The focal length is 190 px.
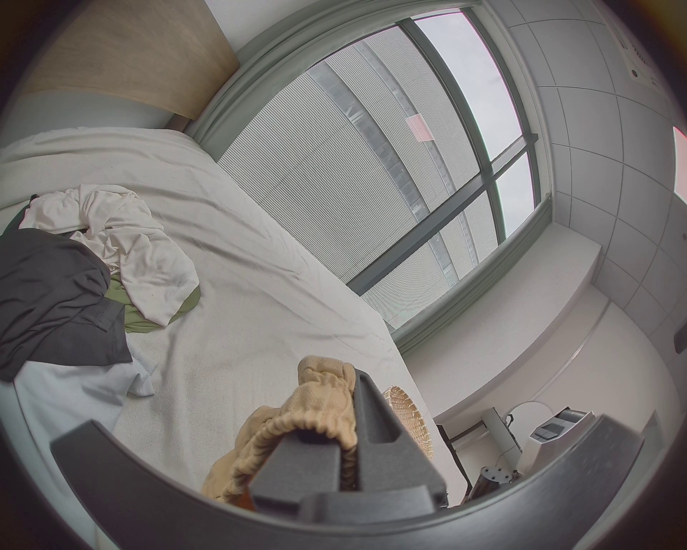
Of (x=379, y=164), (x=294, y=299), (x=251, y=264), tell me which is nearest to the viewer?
(x=251, y=264)

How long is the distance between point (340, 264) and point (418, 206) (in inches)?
30.80

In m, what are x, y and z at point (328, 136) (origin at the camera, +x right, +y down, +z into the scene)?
(-0.088, -0.844, 0.970)

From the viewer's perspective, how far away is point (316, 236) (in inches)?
50.51

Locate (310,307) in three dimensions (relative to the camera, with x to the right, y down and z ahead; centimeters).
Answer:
(-11.9, 11.8, 67.9)

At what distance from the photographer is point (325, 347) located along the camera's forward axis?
569 mm

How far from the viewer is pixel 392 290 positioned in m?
1.59

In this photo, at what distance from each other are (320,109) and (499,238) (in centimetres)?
203.5

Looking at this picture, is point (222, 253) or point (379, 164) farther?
point (379, 164)

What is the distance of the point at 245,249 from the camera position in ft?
1.85

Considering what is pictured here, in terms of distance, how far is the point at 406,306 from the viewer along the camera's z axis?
1733mm

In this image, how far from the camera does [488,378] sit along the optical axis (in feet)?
4.23

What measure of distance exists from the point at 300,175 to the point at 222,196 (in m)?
0.55

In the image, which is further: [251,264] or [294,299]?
[294,299]

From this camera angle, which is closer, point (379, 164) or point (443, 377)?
point (379, 164)

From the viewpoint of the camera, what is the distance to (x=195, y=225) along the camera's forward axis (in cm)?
41.0

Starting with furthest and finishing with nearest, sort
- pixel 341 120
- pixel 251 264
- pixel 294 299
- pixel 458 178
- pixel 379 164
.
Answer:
pixel 458 178 > pixel 379 164 > pixel 341 120 > pixel 294 299 > pixel 251 264

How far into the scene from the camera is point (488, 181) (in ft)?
4.01

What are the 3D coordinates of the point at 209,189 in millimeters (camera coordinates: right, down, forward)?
(-515, -332, 579)

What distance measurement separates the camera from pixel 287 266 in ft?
2.46

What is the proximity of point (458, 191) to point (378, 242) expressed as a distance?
85.8cm

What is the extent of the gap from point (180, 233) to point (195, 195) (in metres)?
0.23

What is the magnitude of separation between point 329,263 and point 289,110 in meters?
1.06
